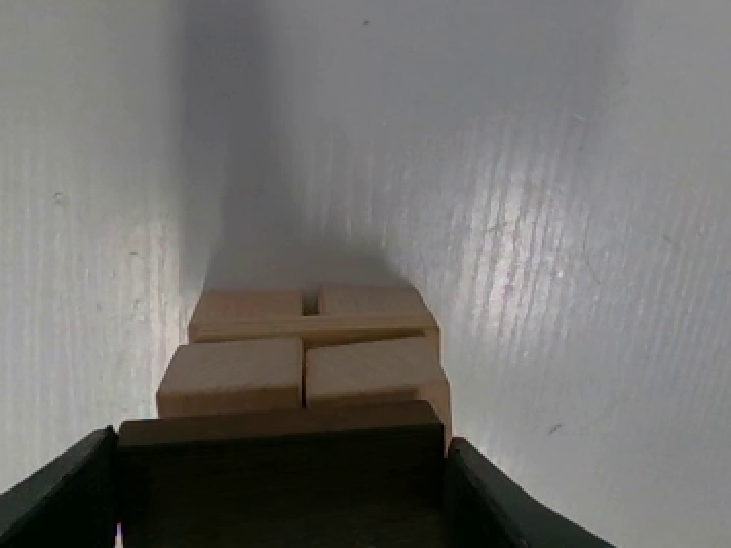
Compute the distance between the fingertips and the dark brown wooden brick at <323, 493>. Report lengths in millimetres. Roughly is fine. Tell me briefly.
That's about 11 millimetres.
